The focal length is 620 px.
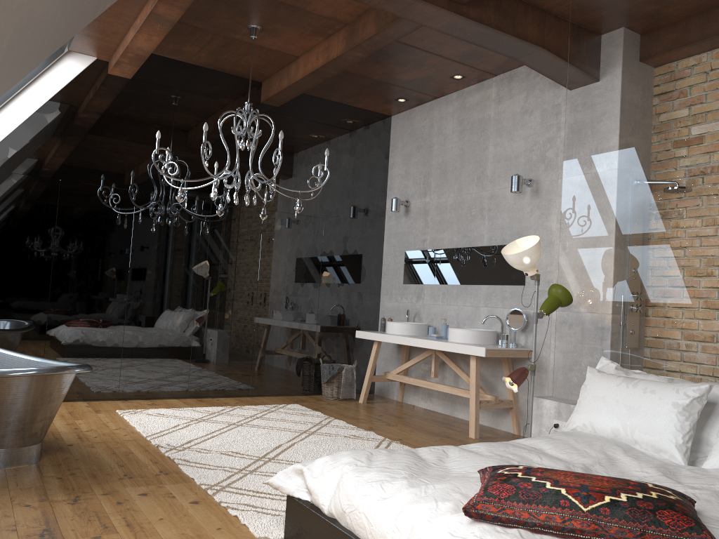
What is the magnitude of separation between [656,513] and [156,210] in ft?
17.3

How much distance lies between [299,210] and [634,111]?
8.50ft

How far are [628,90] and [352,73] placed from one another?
295 centimetres

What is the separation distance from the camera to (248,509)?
3074mm

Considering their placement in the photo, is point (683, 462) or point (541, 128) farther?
point (541, 128)

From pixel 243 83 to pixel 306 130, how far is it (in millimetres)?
841

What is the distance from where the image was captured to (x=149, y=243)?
19.8 feet

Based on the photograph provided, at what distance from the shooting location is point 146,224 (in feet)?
19.8

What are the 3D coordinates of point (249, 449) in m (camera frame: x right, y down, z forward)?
(-0.75, 1.22, 4.23)

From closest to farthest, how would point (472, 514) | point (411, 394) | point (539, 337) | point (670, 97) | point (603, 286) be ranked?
point (472, 514), point (670, 97), point (603, 286), point (539, 337), point (411, 394)

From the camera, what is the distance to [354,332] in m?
7.27

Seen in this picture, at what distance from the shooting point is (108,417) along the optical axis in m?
5.07

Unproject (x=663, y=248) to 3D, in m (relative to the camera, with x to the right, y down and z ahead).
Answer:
(1.85, -0.13, 3.79)

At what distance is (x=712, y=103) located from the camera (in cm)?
361

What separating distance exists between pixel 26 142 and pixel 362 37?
10.2 ft

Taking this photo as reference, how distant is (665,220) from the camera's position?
3.79 meters

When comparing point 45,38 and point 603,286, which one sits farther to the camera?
point 603,286

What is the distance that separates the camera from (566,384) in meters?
4.32

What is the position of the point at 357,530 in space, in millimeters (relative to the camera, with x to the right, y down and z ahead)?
(-9, 958, 2286)

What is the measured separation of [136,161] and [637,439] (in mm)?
4926

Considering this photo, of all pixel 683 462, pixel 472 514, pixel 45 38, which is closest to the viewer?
pixel 472 514

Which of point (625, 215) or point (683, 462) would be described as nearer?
point (683, 462)

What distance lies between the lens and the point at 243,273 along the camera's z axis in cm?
655
